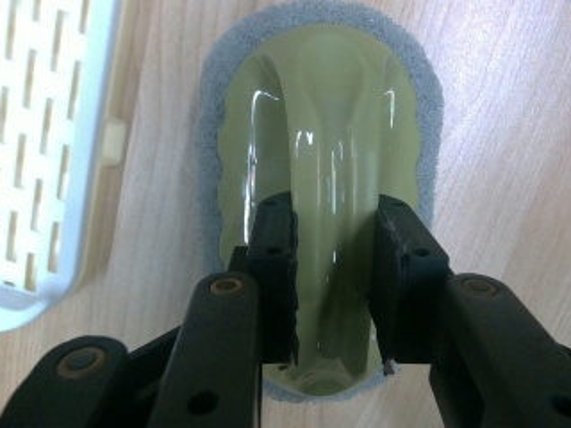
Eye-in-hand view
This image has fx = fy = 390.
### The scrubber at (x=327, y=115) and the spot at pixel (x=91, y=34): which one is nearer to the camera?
The scrubber at (x=327, y=115)

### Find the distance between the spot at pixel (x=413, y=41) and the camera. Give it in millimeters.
138 millimeters

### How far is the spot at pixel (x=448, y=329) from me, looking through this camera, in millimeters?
70 millimeters

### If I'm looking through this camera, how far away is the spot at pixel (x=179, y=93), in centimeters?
15 centimeters

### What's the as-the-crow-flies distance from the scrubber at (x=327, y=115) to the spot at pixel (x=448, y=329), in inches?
2 inches

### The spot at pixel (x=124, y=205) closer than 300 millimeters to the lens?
Yes

